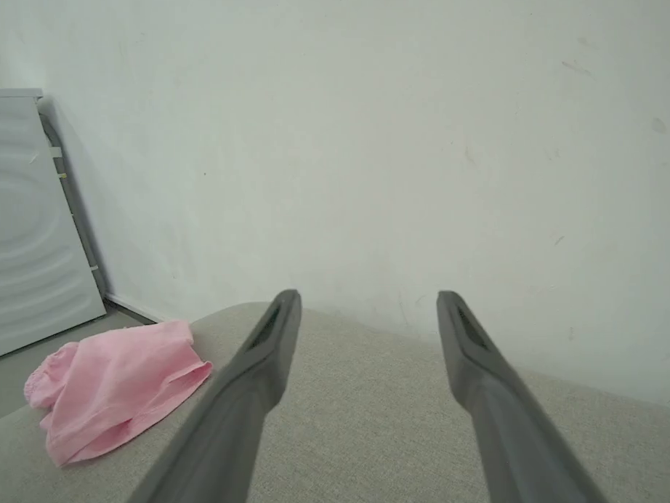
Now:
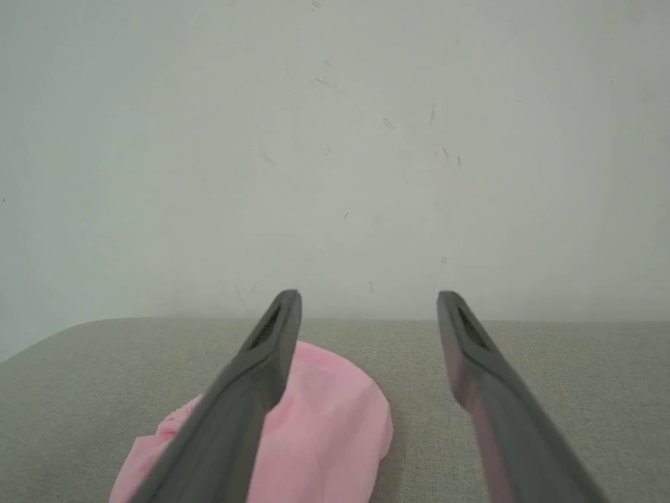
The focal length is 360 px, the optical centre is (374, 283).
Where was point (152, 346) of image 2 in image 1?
[319, 357]
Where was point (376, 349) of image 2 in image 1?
[610, 453]
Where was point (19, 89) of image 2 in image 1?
[234, 71]
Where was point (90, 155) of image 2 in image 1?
[286, 141]
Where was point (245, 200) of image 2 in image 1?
[432, 205]
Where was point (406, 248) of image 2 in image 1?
[638, 296]
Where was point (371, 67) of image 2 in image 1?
[652, 48]
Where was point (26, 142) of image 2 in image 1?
[233, 122]
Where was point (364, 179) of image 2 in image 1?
[599, 198]
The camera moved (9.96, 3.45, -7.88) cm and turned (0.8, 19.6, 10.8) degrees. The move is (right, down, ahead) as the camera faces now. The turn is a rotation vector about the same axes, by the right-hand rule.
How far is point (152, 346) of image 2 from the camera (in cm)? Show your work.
In image 1: (319, 357)
Lens distortion: small
Corrected for the turn = (319, 357) rotated by (-0.8, -19.6, -10.8) degrees = (199, 394)
Shift in y = 394 - 346 = 48 px
Pixels from centre = 394 - 283 = 111 px
Depth = (focal length * move down - pixels from centre * move ahead) / shift = (360 * 3.45 - 111 * (-7.88)) / 48 = (1242 - (-874.68)) / 48 = 2116.68 / 48 = 44.1 cm
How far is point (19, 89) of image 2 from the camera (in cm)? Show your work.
In image 1: (234, 71)
Lens distortion: too large to triangulate
Depth ≈ 60.6 cm
